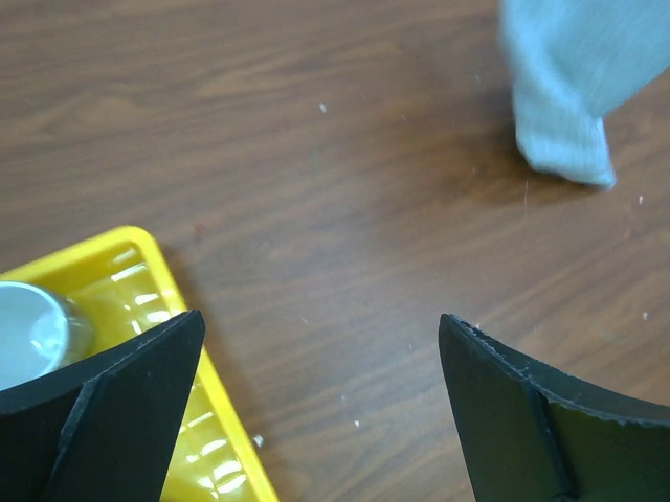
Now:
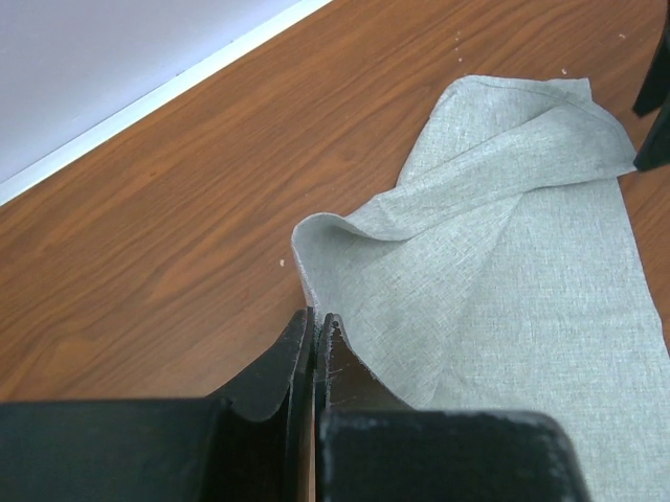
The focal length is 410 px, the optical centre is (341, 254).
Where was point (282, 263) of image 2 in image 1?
[322, 107]
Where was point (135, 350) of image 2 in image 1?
[174, 129]
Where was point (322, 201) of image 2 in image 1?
[370, 73]
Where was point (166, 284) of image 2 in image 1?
[217, 86]
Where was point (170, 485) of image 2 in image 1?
on the gripper
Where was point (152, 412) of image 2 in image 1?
on the gripper
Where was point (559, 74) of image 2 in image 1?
hidden
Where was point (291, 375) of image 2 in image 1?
on the gripper
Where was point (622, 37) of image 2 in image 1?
hidden
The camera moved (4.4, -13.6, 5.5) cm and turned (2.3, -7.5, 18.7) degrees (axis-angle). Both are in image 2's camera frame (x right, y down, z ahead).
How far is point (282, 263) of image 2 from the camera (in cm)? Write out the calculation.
Match in image 1: (322, 107)
Lens distortion: small
Without the rotation = (322, 107) rotated by (-2.3, 7.5, -18.7) degrees = (332, 131)
Disparity in y = 131 − 263 = -132 px
Pixels from centre = 131 − 254 = -123 px
Depth = (focal length × move down − pixels from centre × move ahead) ÷ disparity = (410 × (-13.6) − (-123) × 5.5) ÷ (-132) = (-5576 − (-676.5)) ÷ (-132) = -4899.5 ÷ (-132) = 37.1 cm
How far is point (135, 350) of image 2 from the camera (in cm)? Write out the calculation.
Match in image 1: (174, 129)
Lens distortion: small
Without the rotation = (174, 129) rotated by (-2.3, 7.5, -18.7) degrees = (208, 200)
Disparity in y = 200 − 350 = -150 px
Pixels from centre = 200 − 254 = -54 px
Depth = (focal length × move down − pixels from centre × move ahead) ÷ disparity = (410 × (-13.6) − (-54) × 5.5) ÷ (-150) = (-5576 − (-297)) ÷ (-150) = -5279 ÷ (-150) = 35.2 cm
